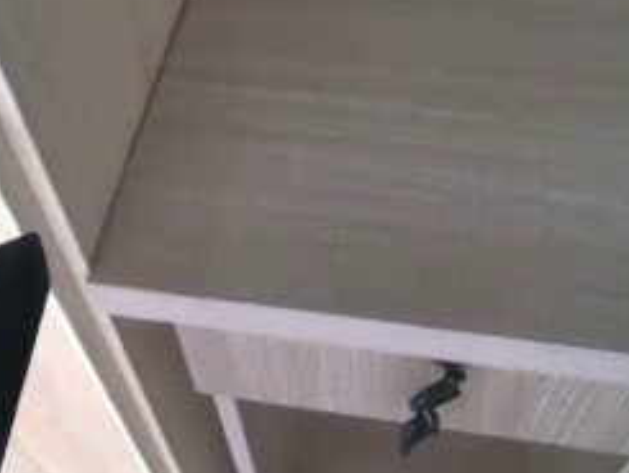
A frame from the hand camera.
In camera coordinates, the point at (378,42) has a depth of 17.8 inches.
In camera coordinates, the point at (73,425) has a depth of 18.9 inches.
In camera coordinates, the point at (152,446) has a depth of 20.5 inches.
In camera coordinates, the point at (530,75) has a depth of 17.2 inches.
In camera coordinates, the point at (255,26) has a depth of 18.1 inches.
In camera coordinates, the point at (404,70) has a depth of 17.3 inches.
